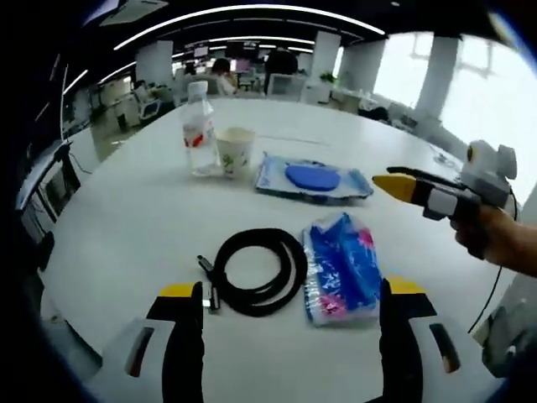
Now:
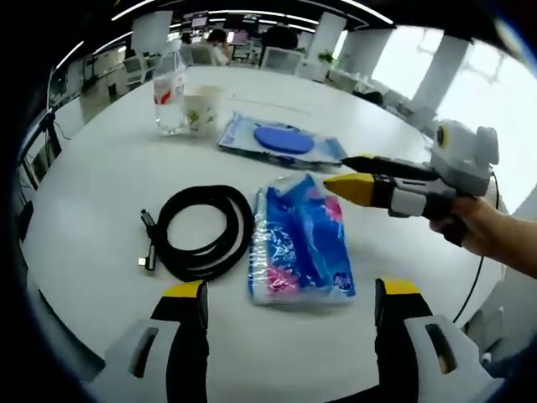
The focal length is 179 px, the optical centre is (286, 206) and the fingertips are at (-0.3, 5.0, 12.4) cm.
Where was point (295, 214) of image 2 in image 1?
[338, 248]
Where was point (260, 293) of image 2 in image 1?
[317, 317]
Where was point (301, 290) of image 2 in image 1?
[350, 310]
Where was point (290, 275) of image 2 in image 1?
[340, 299]
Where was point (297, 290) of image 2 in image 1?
[346, 311]
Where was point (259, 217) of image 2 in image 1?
[308, 253]
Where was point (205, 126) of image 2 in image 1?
[240, 169]
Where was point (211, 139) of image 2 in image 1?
[247, 181]
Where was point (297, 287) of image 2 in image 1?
[346, 308]
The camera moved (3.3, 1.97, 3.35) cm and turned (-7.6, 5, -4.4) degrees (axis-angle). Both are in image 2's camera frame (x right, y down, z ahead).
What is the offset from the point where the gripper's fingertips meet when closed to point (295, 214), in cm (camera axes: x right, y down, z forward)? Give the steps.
Same point in image 1: (338, 248)
Lens distortion: too large to triangulate
Depth by eye ≈ 18.0 cm
Right of the camera = (x − centre x) × depth / focal length = (295 − 286) × 18.0 / 179 = 0.9 cm
Down from the camera = (y − centre y) × depth / focal length = (214 − 206) × 18.0 / 179 = 0.8 cm
From the fingertips = (right, down, depth) − fingertips = (0.9, 0.8, 18.0) − (-0.3, 5.0, 12.4) = (1.2, -4.2, 5.6) cm
Would closing now pinch that exact spot? no
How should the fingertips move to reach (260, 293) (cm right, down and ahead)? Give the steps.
Same point in image 1: (317, 317)
Lens distortion: too large to triangulate
Depth by eye ≈ 14.3 cm
Right of the camera ≈ -2.3 cm
Down from the camera ≈ 7.6 cm
From the fingertips = (right, down, depth) − fingertips = (-2.3, 7.6, 14.3) − (-0.3, 5.0, 12.4) = (-2.0, 2.6, 1.9) cm
Would closing now pinch that exact spot? no
